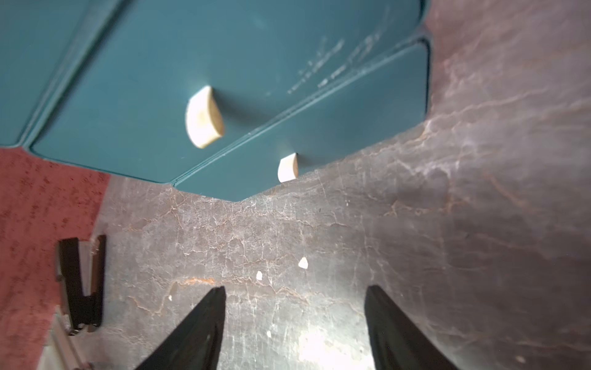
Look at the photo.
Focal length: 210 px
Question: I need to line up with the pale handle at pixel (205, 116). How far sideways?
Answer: That's 37 millimetres left.

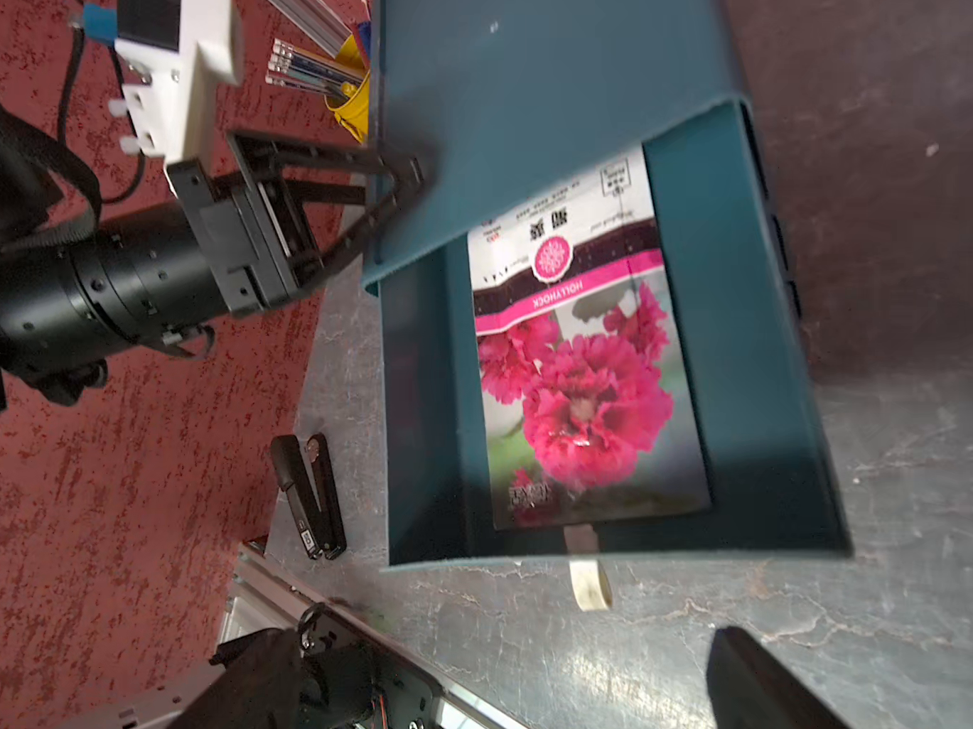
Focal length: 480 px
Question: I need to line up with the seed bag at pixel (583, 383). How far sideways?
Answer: That's 42 millimetres right.

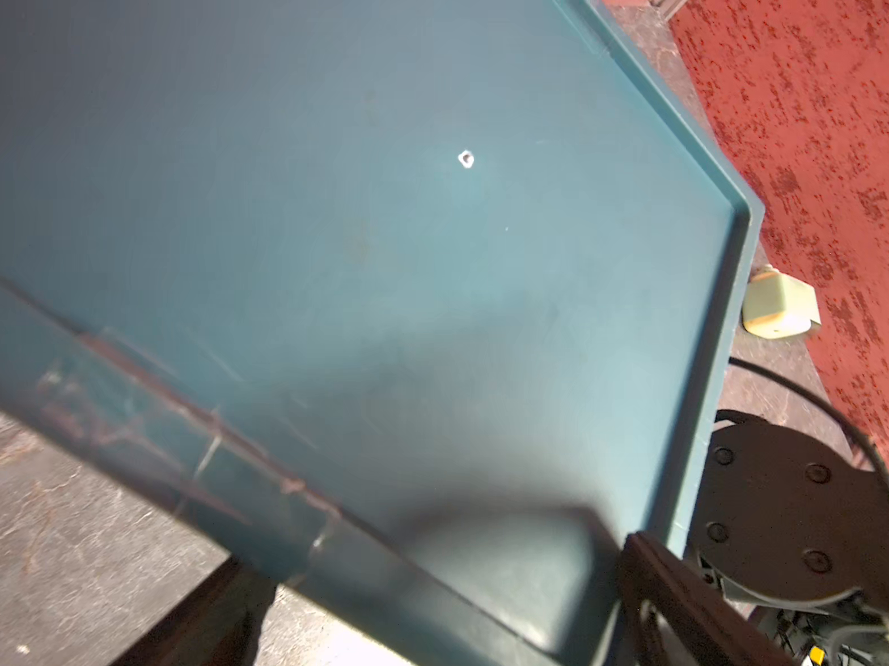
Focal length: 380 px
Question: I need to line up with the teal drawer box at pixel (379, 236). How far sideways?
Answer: That's 16 millimetres left.

